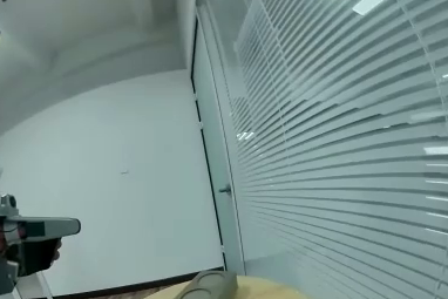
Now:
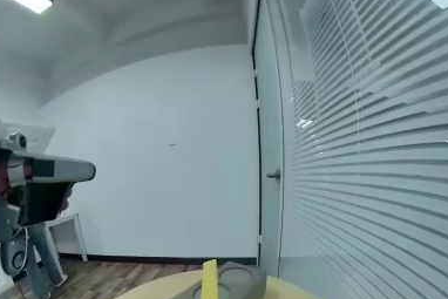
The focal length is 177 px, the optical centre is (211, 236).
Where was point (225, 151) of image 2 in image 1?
[177, 172]
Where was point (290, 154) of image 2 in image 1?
[236, 169]
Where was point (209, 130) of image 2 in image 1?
[159, 154]
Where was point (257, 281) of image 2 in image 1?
[229, 280]
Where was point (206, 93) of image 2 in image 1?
[152, 119]
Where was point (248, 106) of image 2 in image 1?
[192, 128]
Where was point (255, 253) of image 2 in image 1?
[220, 263]
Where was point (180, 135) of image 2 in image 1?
[131, 162]
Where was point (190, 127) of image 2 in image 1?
[140, 153]
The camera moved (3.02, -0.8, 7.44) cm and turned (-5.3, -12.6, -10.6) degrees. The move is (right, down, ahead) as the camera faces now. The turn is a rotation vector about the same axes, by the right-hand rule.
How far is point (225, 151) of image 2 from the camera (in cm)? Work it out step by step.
Same point in image 1: (177, 172)
Lens distortion: small
Corrected for the turn = (177, 172) rotated by (5.3, 12.6, 10.6) degrees = (230, 152)
Disparity in x = 230 - 225 = 5 px, too small to triangulate
Depth ≈ 167.3 cm
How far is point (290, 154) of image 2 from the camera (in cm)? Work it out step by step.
Same point in image 1: (236, 169)
Lens distortion: too large to triangulate
Depth ≈ 72.7 cm
